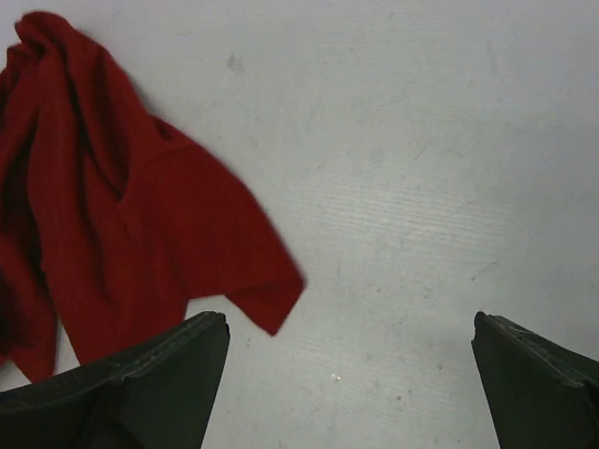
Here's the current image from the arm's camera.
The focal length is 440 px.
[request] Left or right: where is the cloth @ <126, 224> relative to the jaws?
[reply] Left
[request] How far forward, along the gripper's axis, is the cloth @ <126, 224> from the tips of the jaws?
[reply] 176 mm
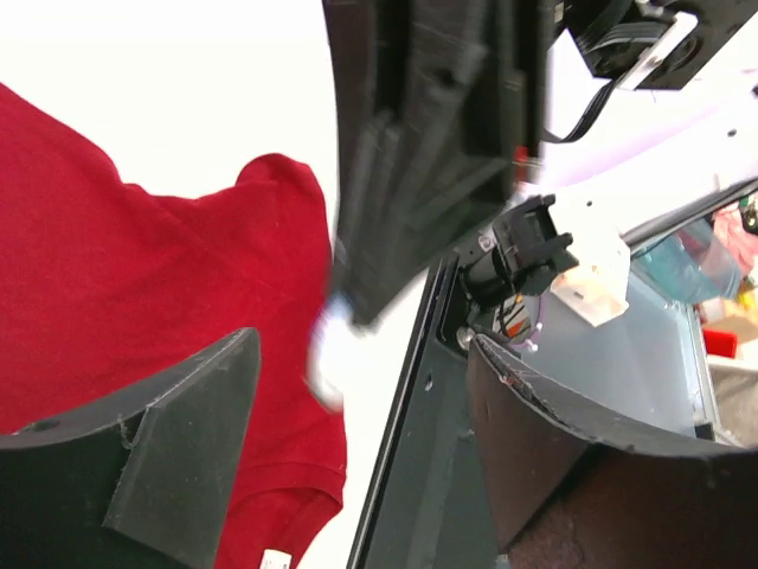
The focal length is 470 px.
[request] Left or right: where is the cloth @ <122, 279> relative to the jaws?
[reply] Left
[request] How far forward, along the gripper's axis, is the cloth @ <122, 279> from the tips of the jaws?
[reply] 151 mm
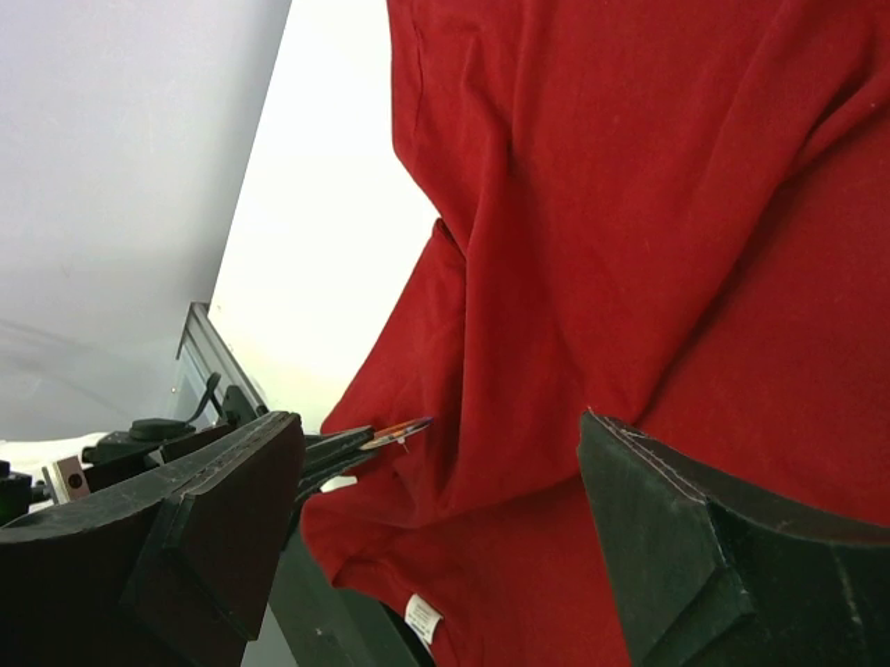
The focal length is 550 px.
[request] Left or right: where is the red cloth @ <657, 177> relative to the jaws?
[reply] Right
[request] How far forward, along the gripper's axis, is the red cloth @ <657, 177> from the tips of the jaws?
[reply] 151 mm
